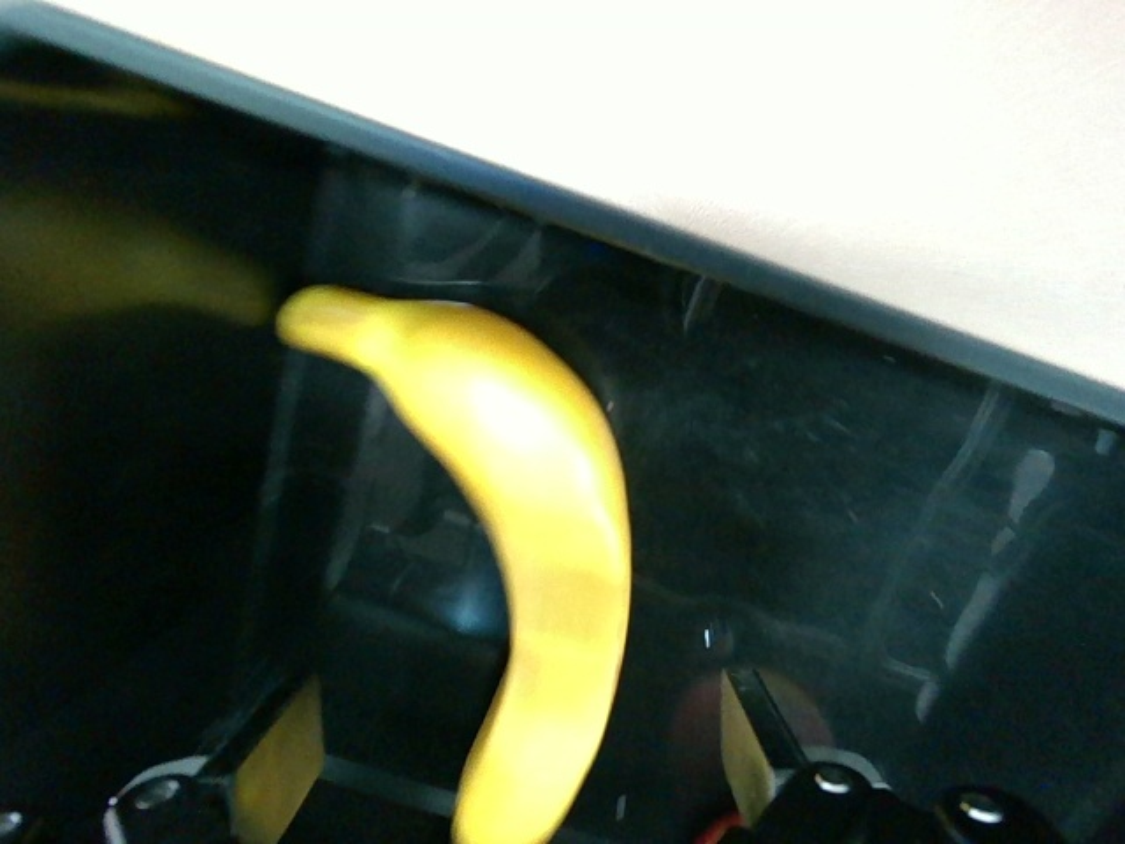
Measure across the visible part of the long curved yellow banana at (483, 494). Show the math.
True size ≈ 14.9 cm
Opposite edges: (417, 301), (582, 780)
Apparent size = sqrt((582 - 417)^2 + (780 - 301)^2) = 507 px
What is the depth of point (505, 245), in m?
0.18
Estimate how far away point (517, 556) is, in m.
0.18
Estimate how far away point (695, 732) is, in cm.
24.1
